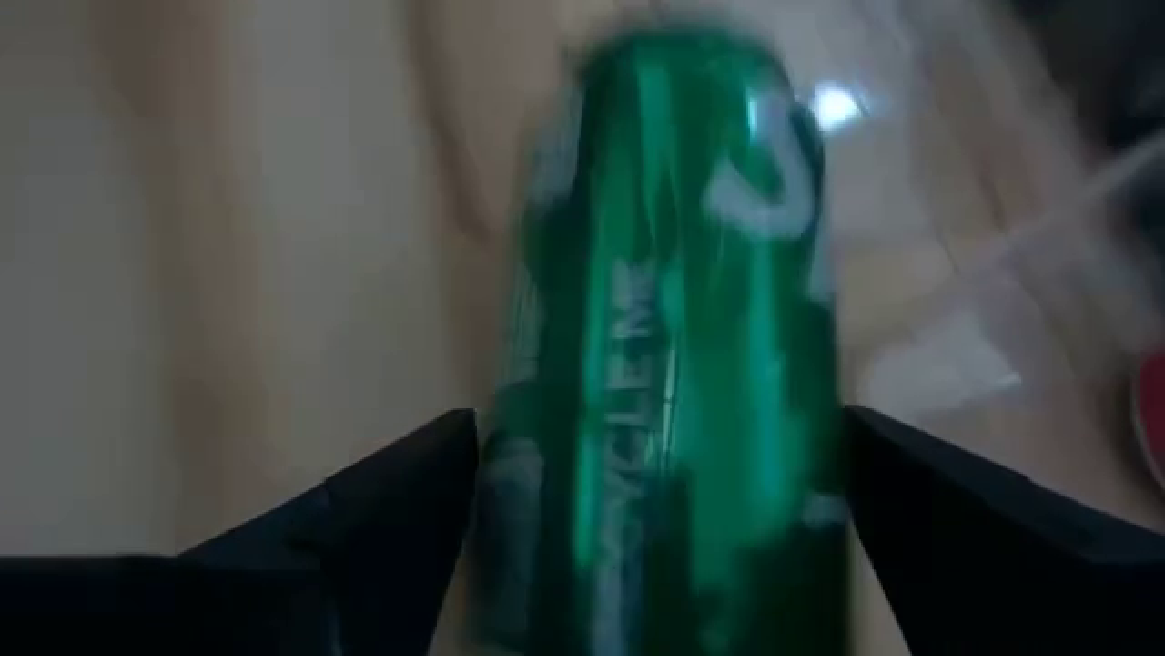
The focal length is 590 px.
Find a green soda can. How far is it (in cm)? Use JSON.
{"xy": [658, 538], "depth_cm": 8.0}
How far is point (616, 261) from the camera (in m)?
0.091
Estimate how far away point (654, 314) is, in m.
0.088
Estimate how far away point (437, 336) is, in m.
0.136
